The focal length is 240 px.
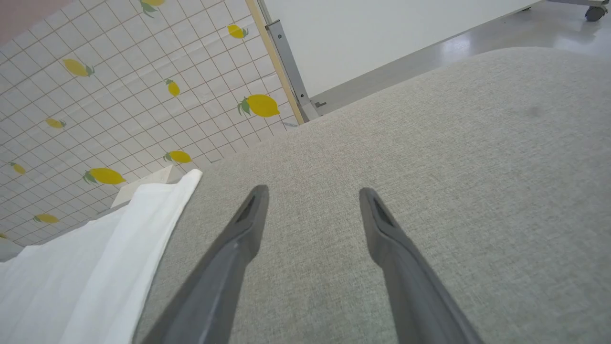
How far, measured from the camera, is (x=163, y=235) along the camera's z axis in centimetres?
20.4

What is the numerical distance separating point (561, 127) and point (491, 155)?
0.182 ft

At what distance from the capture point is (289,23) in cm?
77.2

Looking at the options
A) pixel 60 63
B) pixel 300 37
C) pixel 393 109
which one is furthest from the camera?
pixel 300 37

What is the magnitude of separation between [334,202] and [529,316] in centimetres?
11.5

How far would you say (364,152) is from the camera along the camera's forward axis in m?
0.204

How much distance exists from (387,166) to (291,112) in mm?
629

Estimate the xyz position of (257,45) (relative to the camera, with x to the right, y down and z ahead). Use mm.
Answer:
(-128, -341, 631)

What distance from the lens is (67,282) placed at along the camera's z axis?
0.692 ft

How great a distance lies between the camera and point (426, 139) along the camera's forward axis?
0.628 ft

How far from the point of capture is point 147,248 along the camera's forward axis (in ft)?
0.659

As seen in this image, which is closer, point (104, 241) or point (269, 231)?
point (269, 231)

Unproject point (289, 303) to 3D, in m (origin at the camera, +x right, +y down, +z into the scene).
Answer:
(-0.008, 0.074, 0.130)

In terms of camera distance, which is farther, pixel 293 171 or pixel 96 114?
pixel 96 114

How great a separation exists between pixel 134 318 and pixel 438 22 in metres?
1.155

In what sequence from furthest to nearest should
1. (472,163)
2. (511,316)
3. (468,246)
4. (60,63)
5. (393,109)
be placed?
(60,63), (393,109), (472,163), (468,246), (511,316)

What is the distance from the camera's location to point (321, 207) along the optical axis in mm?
174

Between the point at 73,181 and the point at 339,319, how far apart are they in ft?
3.441

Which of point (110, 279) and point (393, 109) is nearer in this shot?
point (110, 279)

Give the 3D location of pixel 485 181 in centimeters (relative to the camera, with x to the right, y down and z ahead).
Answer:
(11.5, 0.7, 14.7)

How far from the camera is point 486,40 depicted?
35.48 inches

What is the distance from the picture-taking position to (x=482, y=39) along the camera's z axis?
2.999ft

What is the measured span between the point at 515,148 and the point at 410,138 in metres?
0.070
